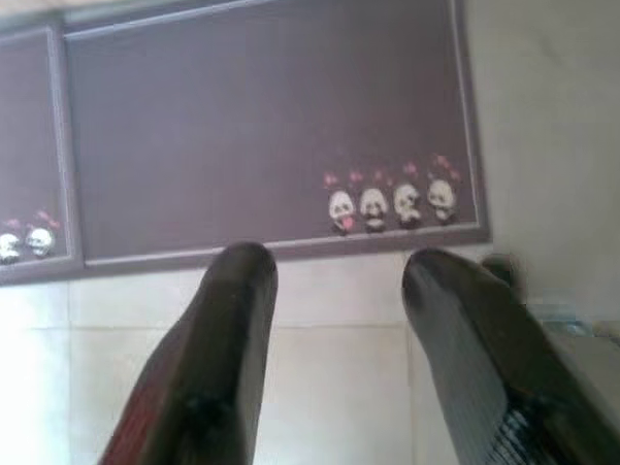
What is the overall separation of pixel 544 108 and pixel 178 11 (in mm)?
602

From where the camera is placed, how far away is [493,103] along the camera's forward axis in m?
0.617

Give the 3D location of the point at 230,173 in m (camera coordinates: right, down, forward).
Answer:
(-0.128, -0.095, 0.685)

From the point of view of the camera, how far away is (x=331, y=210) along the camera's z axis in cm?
65.2

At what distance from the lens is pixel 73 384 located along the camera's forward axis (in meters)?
0.742

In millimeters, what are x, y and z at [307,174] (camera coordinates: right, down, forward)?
(-3, -90, 663)

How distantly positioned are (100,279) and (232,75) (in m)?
0.413

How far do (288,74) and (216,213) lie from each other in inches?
9.89

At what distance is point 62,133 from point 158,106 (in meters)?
0.188

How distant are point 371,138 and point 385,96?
0.223 feet

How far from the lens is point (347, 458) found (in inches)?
25.26

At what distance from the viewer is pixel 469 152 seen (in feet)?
2.035

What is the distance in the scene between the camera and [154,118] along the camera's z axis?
2.338ft

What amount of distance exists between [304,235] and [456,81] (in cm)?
32.5

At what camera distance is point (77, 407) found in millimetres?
738

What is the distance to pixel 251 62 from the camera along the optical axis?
683 millimetres

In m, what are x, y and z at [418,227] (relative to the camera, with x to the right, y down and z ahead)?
(0.162, -0.008, 0.629)

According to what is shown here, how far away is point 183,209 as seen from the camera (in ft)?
2.294
